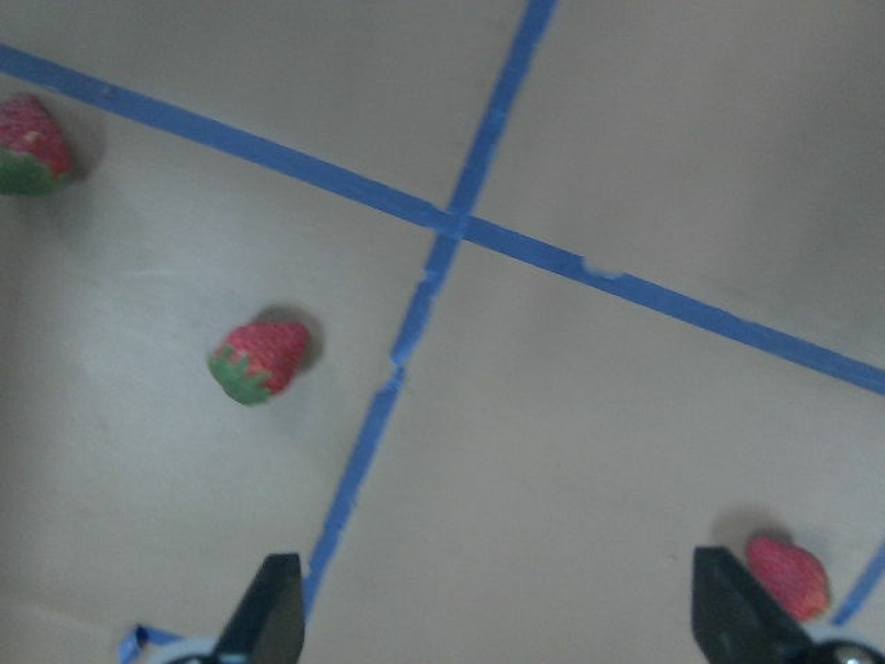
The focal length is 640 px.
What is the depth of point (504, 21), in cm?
23.0
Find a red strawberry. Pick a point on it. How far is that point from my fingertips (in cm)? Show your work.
Where the fingertips would meet: pixel (493, 565), depth ≈ 16.0 cm
Red strawberry: pixel (259, 356), depth ≈ 24.0 cm
Forward = object depth − fingertip depth = 24.0 − 16.0 = 8.0 cm
Right of the fingertips ≈ -8.1 cm
Down from the fingertips ≈ -5.0 cm
Straight-line distance = √(forward² + right² + down²) = √(8.0² + (-8.1)² + (-5.0)²) = 12.4 cm
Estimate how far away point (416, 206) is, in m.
0.249
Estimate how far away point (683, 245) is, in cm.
25.3
